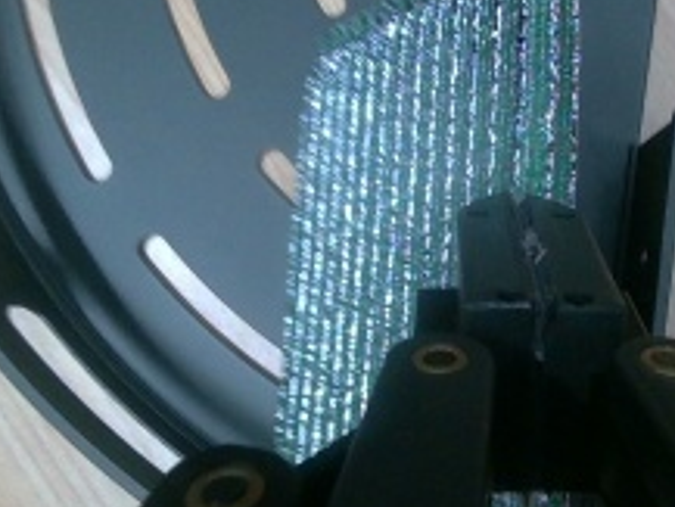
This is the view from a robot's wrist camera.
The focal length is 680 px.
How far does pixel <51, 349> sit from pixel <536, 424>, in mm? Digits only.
158
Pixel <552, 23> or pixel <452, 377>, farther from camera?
pixel <552, 23>
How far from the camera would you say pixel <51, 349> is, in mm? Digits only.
200
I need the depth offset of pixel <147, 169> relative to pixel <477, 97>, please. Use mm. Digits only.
59
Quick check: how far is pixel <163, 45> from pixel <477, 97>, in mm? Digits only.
102
